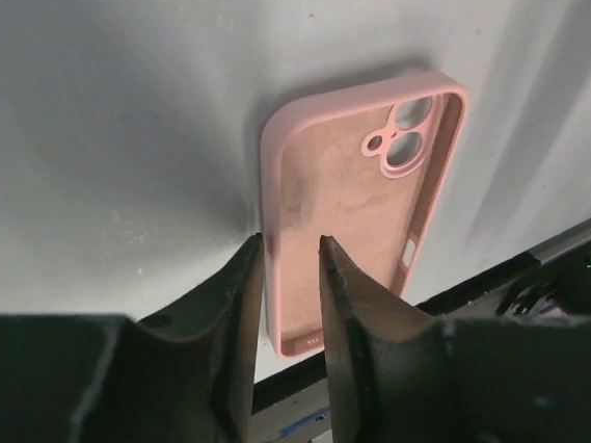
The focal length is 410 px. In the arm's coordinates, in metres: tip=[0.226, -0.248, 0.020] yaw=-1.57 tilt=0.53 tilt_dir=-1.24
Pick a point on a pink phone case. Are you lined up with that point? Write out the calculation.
Pink phone case: pixel (333, 182)
Going straight down, the gripper lands at: (282, 235)
Gap right in the image ≈ 0.023 m
Gap up in the image ≈ 0.014 m
Image right, in the arm's axes = (cos(yaw), sin(yaw)) = (cos(-1.57), sin(-1.57)) = (0.001, -1.000)
Image up, in the arm's axes = (-sin(yaw), cos(yaw)) = (1.000, 0.001)
Move = gap right × image right + gap up × image up = 0.023 × (0.001, -1.000) + 0.014 × (1.000, 0.001) = (0.014, -0.023) m
New position = tip + move = (0.226, -0.248) + (0.014, -0.023) = (0.240, -0.271) m
Length of the move = √(0.014² + (-0.023)²) = 0.027 m
Lined up (within 0.02 m)? 0.027 ≥ 0.02, so no
